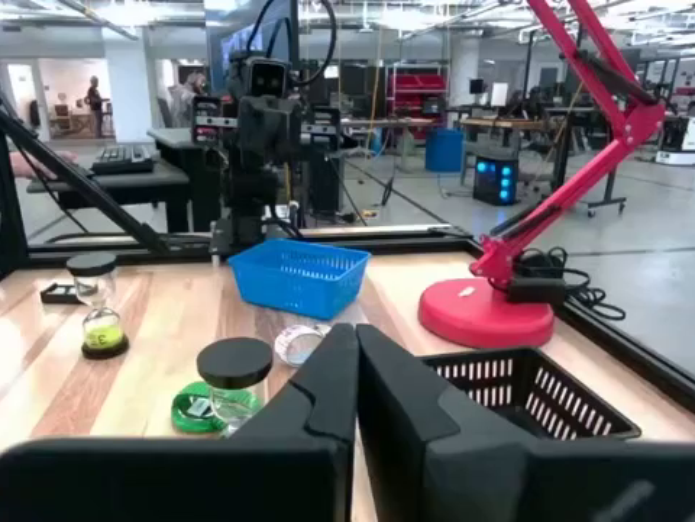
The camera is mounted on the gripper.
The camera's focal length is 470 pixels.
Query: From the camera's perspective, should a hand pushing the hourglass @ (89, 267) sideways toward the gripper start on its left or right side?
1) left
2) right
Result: 1
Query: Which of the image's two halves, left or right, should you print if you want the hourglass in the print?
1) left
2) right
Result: 1
